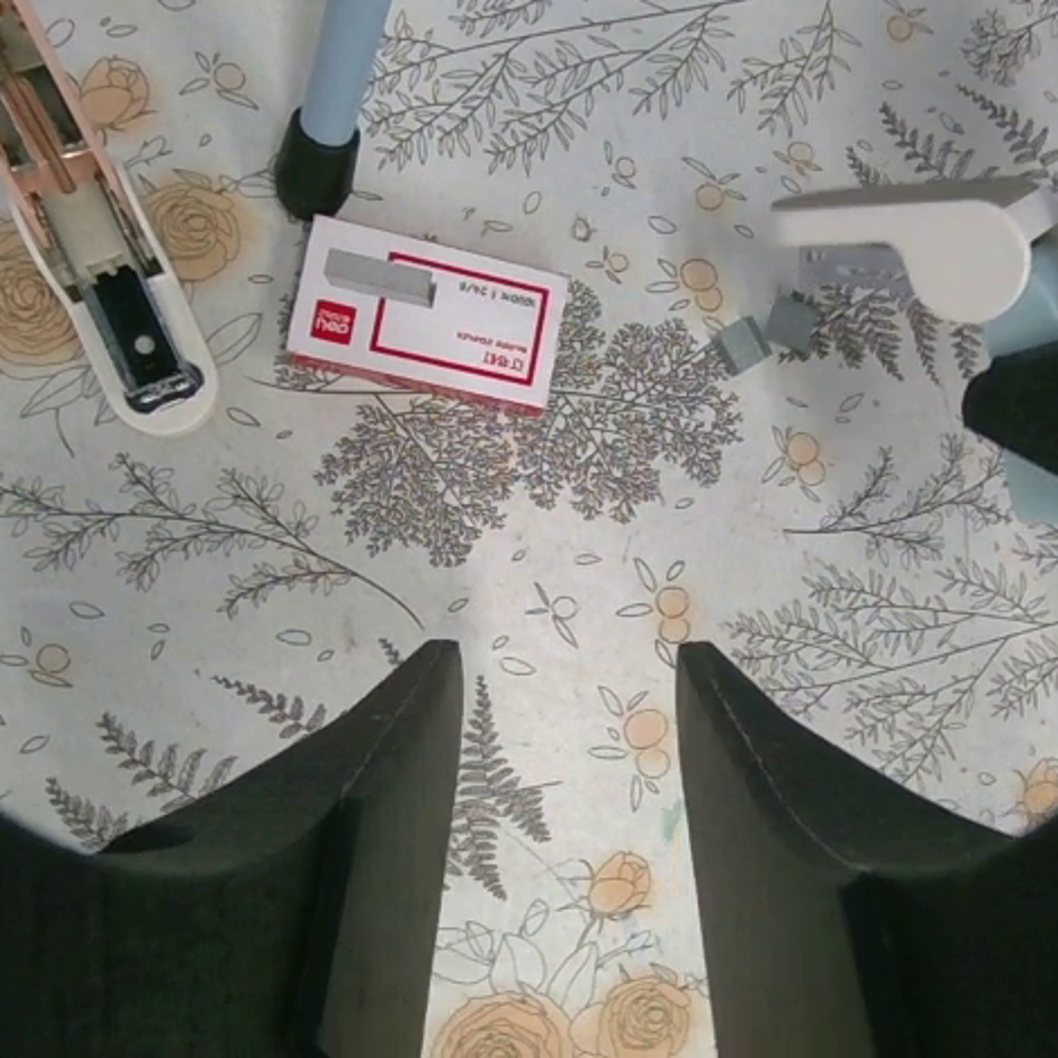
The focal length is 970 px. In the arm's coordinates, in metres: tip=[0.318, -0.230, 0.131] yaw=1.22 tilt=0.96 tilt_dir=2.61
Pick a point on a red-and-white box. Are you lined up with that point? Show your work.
Red-and-white box: at (467, 347)
Going straight down, the gripper lands at: (471, 624)
Error right in the picture: about -0.004 m
Error up in the picture: about 0.072 m
Picture right, in the arm's axes = (cos(yaw), sin(yaw)) = (cos(1.22), sin(1.22)) = (0.344, 0.939)
Picture up, in the arm's axes = (-sin(yaw), cos(yaw)) = (-0.939, 0.344)
Move = error right * picture right + error up * picture up = -0.004 * (0.344, 0.939) + 0.072 * (-0.939, 0.344) = (-0.069, 0.021) m
New position = tip + move = (0.318, -0.230) + (-0.069, 0.021) = (0.249, -0.209) m
Length of the move = sqrt((-0.069)^2 + 0.021^2) = 0.072 m
Lined up (within 0.02 m)? 0.072 >= 0.02, so no
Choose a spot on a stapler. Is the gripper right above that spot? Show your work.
Stapler: at (82, 223)
Going straight down, the gripper lands at: (471, 624)
Error right in the picture: about -0.095 m
Error up in the picture: about 0.095 m
Picture right, in the arm's axes = (cos(yaw), sin(yaw)) = (cos(1.22), sin(1.22)) = (0.344, 0.939)
Picture up, in the arm's axes = (-sin(yaw), cos(yaw)) = (-0.939, 0.344)
Move = error right * picture right + error up * picture up = -0.095 * (0.344, 0.939) + 0.095 * (-0.939, 0.344) = (-0.122, -0.057) m
New position = tip + move = (0.318, -0.230) + (-0.122, -0.057) = (0.196, -0.287) m
Length of the move = sqrt((-0.122)^2 + (-0.057)^2) = 0.135 m
Lined up (within 0.02 m)? 0.135 >= 0.02, so no
